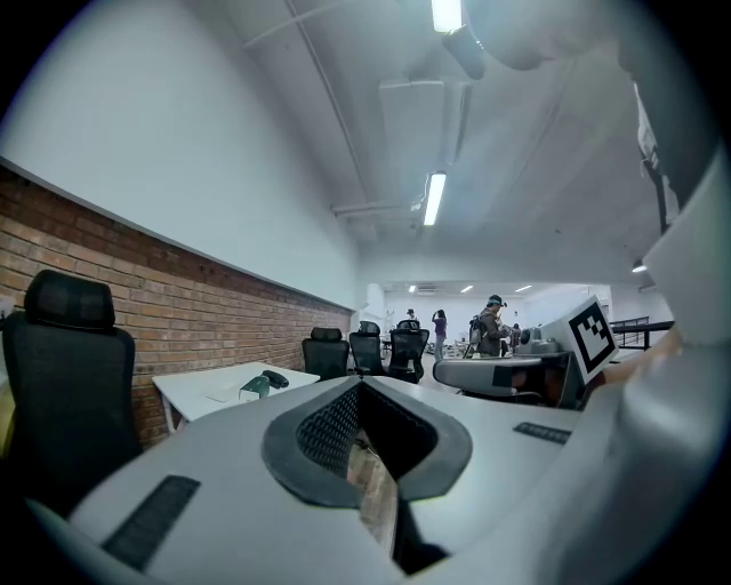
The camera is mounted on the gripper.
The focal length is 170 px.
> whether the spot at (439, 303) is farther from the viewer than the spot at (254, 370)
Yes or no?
yes
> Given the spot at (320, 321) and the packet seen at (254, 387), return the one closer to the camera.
the packet seen at (254, 387)
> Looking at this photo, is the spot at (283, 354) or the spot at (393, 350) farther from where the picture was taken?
the spot at (393, 350)
